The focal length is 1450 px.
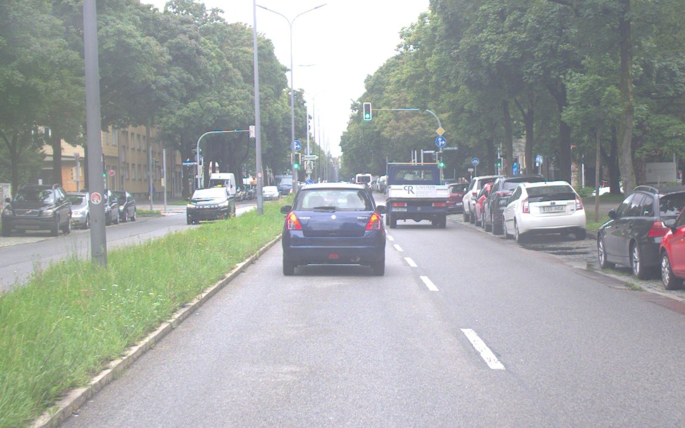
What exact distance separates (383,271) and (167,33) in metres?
52.0

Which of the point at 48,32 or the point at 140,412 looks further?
the point at 48,32

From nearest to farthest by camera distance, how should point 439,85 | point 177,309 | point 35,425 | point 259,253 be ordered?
1. point 35,425
2. point 177,309
3. point 259,253
4. point 439,85

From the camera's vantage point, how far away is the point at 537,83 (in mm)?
48468

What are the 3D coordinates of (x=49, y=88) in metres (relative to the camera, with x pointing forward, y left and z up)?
(49.35, 10.00, 4.27)

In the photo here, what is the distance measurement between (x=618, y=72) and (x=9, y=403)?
3539 centimetres

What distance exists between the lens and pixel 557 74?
47.2 m

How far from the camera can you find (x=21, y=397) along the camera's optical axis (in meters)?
8.06

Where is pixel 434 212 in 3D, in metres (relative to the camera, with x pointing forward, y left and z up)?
(49.24, -3.15, 0.07)

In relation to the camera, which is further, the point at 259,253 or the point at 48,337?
the point at 259,253

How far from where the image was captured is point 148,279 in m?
15.2

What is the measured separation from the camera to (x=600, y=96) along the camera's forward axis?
41.3 meters

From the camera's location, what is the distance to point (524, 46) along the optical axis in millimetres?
44148

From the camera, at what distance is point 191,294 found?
16306 mm

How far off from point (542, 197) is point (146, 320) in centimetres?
2369

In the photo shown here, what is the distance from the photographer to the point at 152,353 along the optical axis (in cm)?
1248

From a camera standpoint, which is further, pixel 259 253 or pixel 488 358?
pixel 259 253

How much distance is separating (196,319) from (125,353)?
12.9 feet

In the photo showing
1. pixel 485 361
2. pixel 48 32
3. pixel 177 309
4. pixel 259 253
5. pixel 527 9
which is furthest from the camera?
pixel 48 32

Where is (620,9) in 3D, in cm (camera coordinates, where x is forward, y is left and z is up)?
(3643, -702, 512)

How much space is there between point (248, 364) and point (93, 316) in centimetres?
137

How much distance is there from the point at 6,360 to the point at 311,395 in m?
2.64

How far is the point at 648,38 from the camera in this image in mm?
38392
